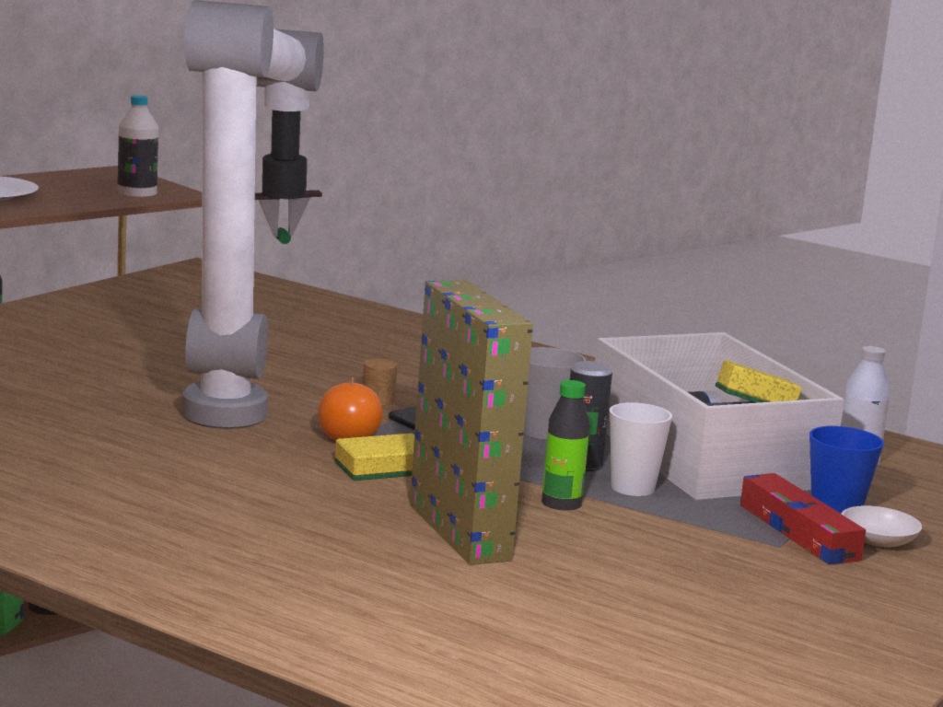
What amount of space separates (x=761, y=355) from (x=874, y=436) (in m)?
0.25

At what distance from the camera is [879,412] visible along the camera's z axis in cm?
241.8

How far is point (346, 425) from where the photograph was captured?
2.33 meters

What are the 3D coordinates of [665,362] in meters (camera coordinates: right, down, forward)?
(0.269, 0.012, 2.545)

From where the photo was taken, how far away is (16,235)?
475.3cm

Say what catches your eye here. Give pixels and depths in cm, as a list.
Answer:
- box (471, 419): 200.0 cm

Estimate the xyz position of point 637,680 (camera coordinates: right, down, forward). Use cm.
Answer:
(16.2, 31.9, 178.4)

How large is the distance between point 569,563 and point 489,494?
12.8cm

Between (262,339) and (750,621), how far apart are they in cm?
80.2

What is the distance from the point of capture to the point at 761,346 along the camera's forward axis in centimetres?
550.2

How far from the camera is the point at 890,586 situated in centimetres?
205.5

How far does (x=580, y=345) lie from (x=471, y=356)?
339.0 cm

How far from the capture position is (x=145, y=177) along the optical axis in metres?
3.24

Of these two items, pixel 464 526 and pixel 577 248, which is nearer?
pixel 464 526

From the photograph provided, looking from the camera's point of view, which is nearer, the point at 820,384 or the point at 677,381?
the point at 677,381

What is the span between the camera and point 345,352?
276.5 centimetres

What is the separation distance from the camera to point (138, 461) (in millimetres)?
2256

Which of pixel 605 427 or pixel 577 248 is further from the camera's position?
pixel 577 248
